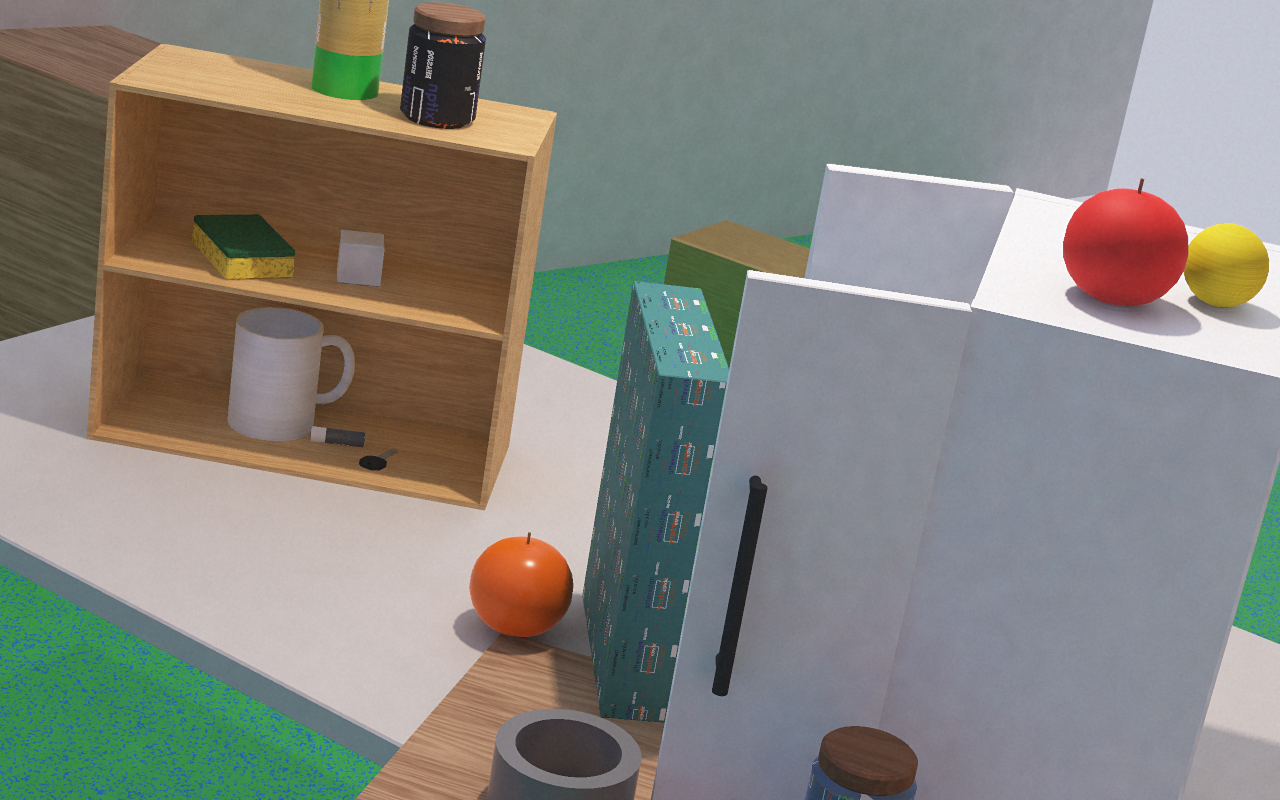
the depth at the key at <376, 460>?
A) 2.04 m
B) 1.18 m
A
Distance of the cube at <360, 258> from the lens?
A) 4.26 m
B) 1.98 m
B
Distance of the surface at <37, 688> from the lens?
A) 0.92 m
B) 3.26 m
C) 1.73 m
B
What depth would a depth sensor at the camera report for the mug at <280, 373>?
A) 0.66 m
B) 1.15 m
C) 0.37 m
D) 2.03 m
D
